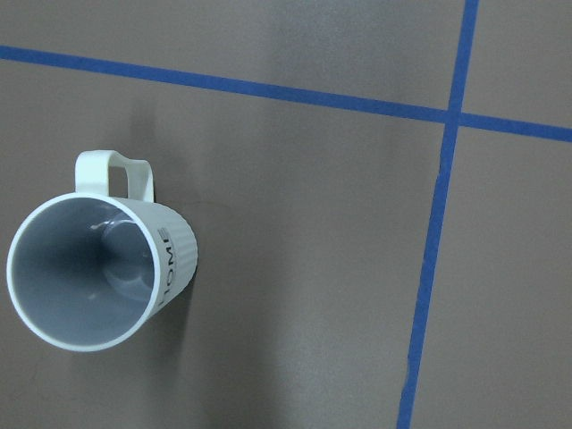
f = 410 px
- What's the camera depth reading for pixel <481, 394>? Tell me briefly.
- From where the picture was taken, pixel <481, 394> is about 12.2 in away.
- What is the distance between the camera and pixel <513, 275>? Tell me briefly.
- The camera is separated from pixel <513, 275> by 12.1 in.
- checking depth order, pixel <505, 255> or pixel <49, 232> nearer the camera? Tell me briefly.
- Out of pixel <505, 255> and pixel <49, 232>, closest to the camera is pixel <49, 232>.
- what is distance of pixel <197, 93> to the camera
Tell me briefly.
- Pixel <197, 93> is at a depth of 12.3 in.
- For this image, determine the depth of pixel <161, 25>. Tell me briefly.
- Pixel <161, 25> sits 12.3 in from the camera.
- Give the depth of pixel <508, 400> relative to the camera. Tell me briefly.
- In this image, the depth of pixel <508, 400> is roughly 12.2 in.
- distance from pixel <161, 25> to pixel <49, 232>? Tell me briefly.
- Measured in 3D, the distance from pixel <161, 25> to pixel <49, 232> is 6.9 in.
